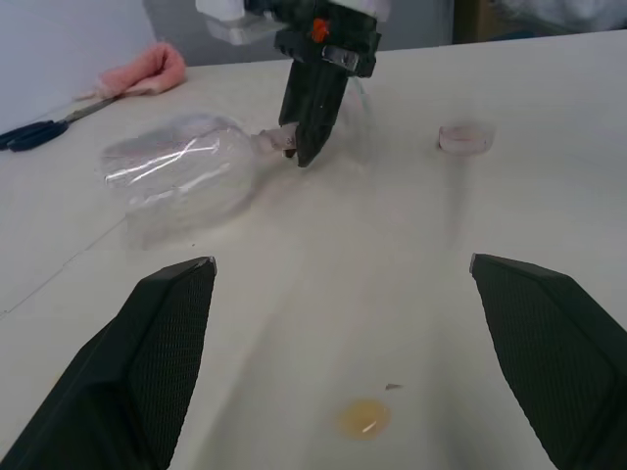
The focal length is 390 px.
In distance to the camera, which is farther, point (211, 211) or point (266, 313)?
point (211, 211)

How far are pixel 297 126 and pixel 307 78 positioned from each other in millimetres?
34

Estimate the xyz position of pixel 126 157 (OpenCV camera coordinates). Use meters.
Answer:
(-0.118, -0.051, 0.243)

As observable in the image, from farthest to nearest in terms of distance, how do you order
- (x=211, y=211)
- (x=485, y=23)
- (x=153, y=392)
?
(x=485, y=23), (x=211, y=211), (x=153, y=392)

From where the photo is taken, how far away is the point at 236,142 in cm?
24.3

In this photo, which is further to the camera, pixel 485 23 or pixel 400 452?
pixel 485 23

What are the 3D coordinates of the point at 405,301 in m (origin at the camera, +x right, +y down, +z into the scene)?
(0.043, 0.030, 0.179)

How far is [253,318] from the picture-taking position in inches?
7.41

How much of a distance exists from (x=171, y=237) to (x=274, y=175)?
0.09 meters

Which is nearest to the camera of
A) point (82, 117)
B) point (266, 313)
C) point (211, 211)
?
point (266, 313)

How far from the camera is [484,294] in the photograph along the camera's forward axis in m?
0.10

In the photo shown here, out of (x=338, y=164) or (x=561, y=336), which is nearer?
(x=561, y=336)

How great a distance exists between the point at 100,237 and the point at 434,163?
24.4cm

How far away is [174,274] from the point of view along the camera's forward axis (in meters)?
0.08

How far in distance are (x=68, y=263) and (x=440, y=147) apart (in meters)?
0.28

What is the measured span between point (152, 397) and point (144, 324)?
0.01m

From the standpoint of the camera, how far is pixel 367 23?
8.44 inches

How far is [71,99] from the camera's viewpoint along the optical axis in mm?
648

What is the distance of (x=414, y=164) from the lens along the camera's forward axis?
28.0 cm

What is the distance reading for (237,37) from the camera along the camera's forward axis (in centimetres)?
19.8

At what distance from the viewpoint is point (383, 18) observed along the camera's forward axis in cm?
21.5

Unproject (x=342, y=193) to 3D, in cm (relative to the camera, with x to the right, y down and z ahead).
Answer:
(2.0, -3.0, 26.4)

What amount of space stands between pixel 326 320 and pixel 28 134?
523 millimetres
